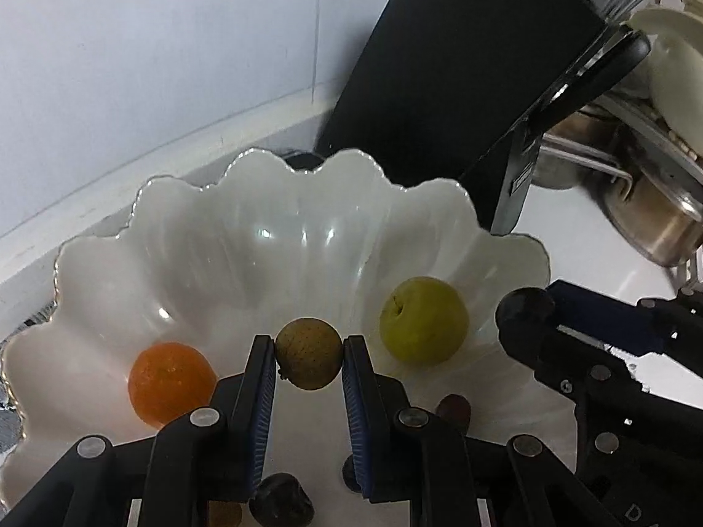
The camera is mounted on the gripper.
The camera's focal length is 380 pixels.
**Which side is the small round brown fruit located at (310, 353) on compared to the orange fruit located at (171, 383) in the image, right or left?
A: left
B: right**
B: right

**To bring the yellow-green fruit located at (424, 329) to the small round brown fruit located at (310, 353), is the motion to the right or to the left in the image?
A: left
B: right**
A: left

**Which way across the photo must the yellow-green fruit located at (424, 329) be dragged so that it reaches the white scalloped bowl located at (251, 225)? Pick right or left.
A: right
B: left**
B: left

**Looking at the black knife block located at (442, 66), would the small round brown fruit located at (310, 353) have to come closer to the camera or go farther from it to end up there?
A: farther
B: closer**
A: farther

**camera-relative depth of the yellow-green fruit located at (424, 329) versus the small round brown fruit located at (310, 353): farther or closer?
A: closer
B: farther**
B: farther

